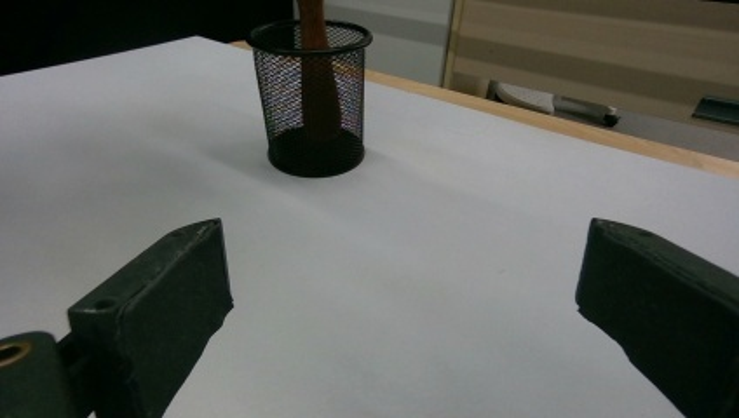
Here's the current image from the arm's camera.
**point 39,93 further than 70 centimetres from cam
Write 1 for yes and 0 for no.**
0

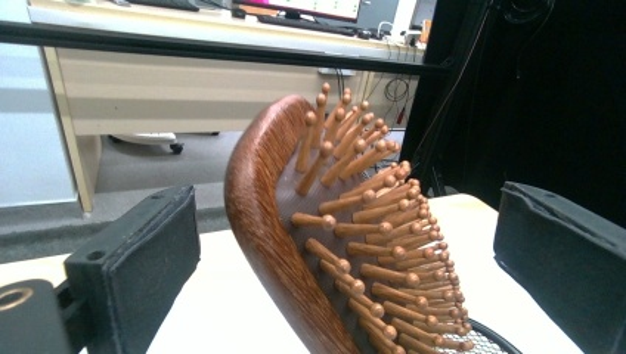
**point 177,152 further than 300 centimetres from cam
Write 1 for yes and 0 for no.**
0

